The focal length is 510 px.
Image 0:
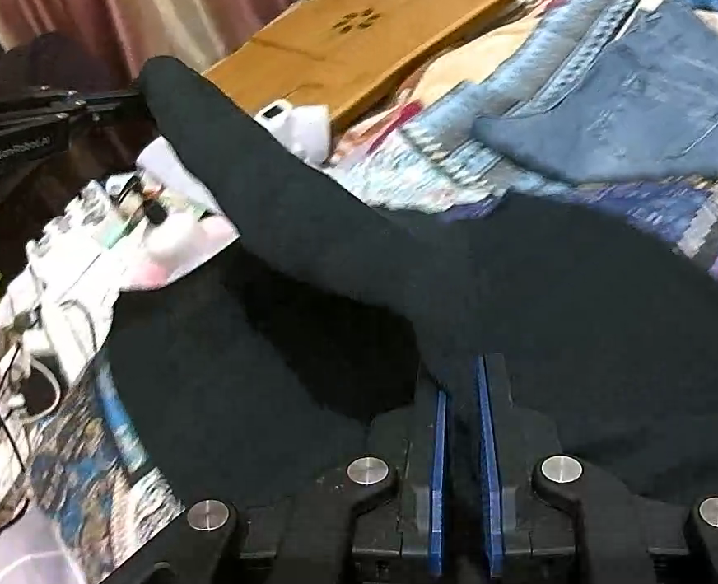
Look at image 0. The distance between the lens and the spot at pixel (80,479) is 9.1 inches.
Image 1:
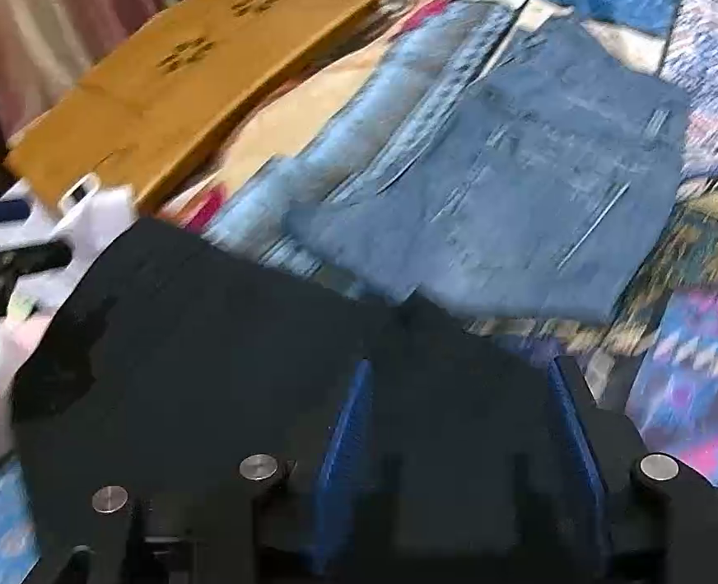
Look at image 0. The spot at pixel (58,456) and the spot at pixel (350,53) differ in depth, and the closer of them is the spot at pixel (58,456).
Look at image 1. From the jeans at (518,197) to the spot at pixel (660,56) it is 9.6 inches.
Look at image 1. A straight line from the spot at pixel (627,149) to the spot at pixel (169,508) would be 15.8 inches long.
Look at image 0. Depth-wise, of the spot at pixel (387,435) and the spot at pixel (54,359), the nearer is the spot at pixel (387,435).
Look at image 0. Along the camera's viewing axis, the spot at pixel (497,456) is 3.1 inches out.
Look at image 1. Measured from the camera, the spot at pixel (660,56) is 15.7 inches away.
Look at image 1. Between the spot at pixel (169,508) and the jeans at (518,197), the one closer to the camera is the spot at pixel (169,508).
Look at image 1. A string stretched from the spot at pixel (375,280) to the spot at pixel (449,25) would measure 11.3 inches.
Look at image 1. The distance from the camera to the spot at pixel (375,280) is 13.7 inches.
